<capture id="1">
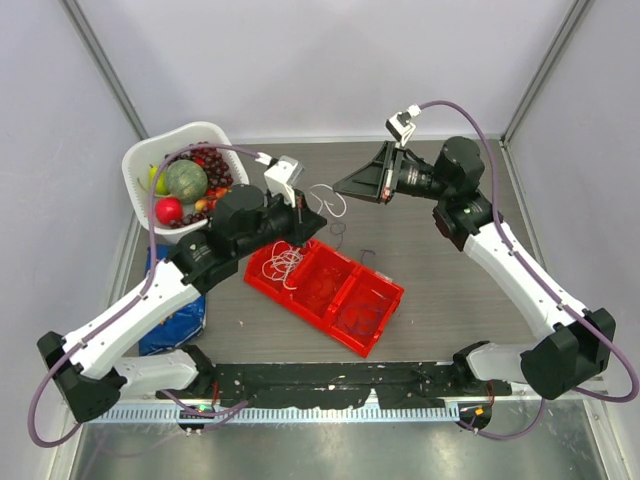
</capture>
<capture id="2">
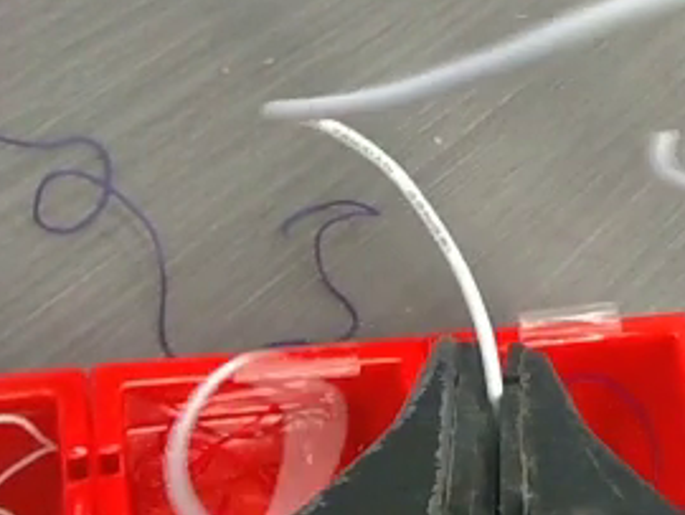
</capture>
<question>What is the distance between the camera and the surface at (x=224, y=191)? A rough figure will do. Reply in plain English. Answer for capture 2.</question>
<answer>It's 47 centimeters away.</answer>
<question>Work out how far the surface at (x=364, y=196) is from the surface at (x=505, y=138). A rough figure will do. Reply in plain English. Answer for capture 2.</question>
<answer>Roughly 8 centimeters.</answer>
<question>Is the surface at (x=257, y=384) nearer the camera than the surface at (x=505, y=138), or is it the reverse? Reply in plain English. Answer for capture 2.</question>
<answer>It looks like the surface at (x=257, y=384) is nearer.</answer>
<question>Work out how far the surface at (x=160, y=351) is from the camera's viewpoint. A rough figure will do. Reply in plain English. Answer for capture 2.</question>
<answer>Roughly 44 centimeters.</answer>
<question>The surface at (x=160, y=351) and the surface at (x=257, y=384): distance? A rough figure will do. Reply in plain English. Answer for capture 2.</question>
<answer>Estimated: 9 centimeters.</answer>
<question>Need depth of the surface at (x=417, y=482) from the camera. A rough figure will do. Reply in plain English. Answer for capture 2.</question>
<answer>9 centimeters, roughly.</answer>
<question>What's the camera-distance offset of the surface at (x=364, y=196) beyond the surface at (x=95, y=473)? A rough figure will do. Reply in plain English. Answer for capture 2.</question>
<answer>It's 14 centimeters deeper.</answer>
